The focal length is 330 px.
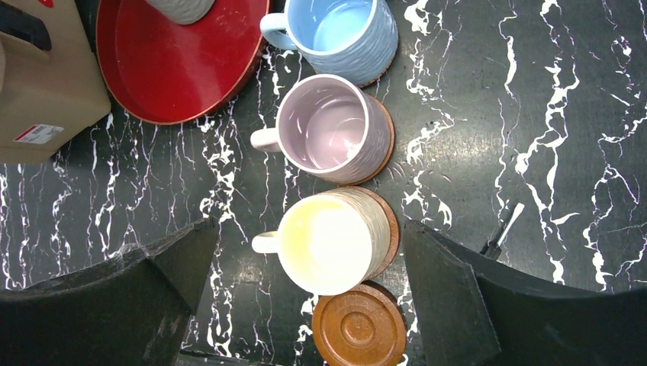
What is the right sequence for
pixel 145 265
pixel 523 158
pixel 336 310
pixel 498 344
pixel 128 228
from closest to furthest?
pixel 498 344 → pixel 145 265 → pixel 523 158 → pixel 336 310 → pixel 128 228

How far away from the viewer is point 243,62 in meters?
0.436

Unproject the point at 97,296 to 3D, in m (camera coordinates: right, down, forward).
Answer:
(-0.049, 0.024, 0.070)

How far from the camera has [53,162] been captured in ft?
1.883

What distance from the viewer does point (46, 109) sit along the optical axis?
1.468 feet

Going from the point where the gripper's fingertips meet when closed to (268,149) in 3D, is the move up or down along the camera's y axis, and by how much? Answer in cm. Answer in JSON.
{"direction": "up", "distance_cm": 5.8}

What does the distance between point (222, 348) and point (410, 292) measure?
0.883 ft

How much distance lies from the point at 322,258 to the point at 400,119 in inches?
6.95

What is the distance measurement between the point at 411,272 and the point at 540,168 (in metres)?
0.262

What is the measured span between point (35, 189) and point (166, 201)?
0.307 m

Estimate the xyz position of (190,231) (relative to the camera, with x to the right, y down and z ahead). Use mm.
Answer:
(-50, 17, 122)

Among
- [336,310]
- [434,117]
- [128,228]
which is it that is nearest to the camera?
[434,117]

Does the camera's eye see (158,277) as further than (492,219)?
No

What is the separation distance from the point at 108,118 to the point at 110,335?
0.562 m

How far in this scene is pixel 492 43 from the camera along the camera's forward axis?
1.110 feet

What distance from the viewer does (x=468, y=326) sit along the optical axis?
8.4 centimetres

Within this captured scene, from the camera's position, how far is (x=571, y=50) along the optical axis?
31.4 cm

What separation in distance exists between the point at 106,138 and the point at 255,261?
33.1 centimetres

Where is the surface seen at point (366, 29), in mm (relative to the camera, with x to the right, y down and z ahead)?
(37, -138, 290)

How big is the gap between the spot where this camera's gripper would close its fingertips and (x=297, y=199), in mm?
263

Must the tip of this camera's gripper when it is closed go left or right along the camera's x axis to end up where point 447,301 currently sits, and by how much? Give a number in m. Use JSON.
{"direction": "right", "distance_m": 0.044}

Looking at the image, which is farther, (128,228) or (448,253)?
(128,228)

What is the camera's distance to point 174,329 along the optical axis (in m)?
0.107

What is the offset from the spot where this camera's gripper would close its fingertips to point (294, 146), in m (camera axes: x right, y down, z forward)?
(-0.022, -0.057, 0.184)

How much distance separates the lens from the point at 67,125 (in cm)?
50.2

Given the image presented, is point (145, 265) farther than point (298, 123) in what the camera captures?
No

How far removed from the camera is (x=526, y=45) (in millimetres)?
328
